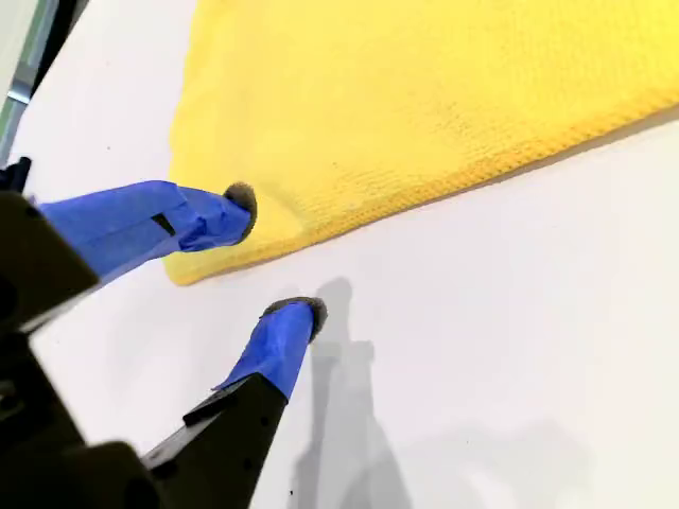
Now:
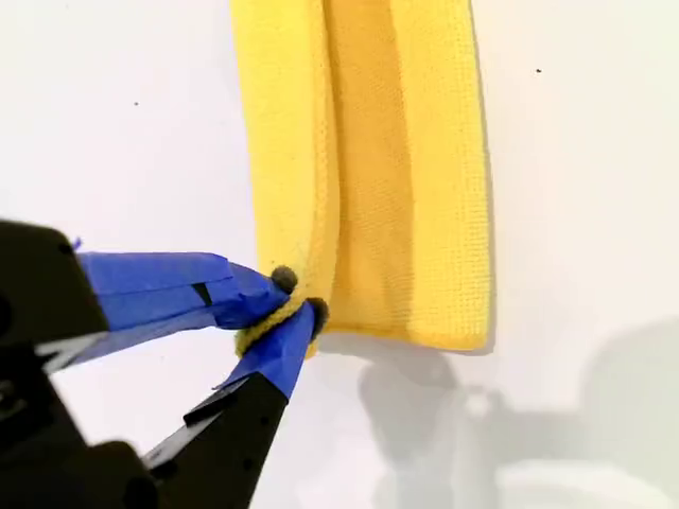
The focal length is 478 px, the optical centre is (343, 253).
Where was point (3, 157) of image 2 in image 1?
out of view
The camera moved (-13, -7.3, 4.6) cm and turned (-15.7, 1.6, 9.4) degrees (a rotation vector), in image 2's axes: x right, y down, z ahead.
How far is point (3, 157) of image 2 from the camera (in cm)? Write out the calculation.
Match in image 1: out of view, so can't triangulate
Depth by eye ≈ 37.2 cm
